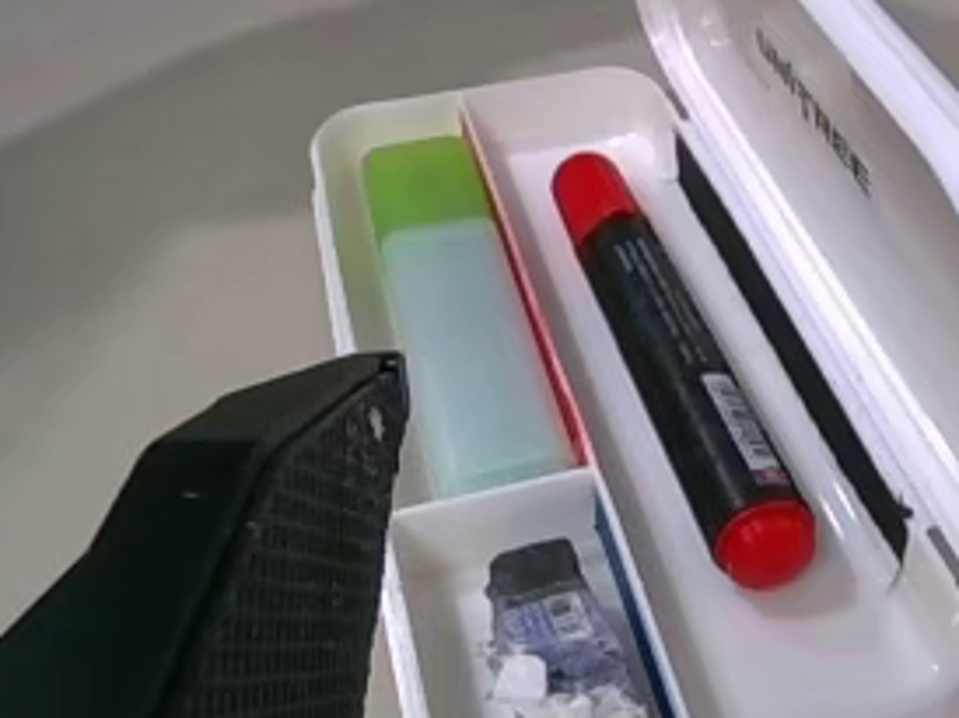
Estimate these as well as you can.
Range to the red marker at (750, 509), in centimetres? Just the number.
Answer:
23
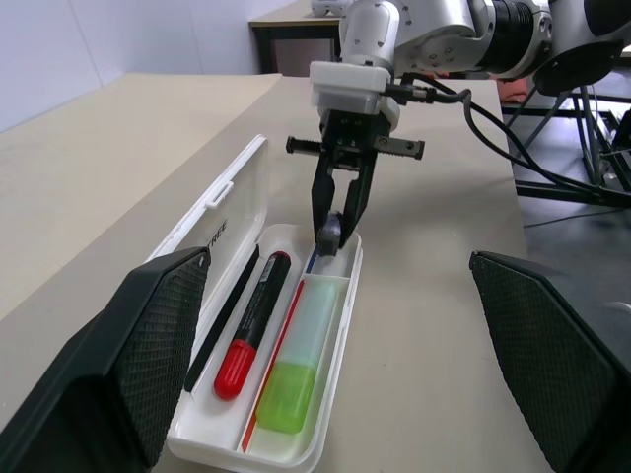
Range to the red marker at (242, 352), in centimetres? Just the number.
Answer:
23
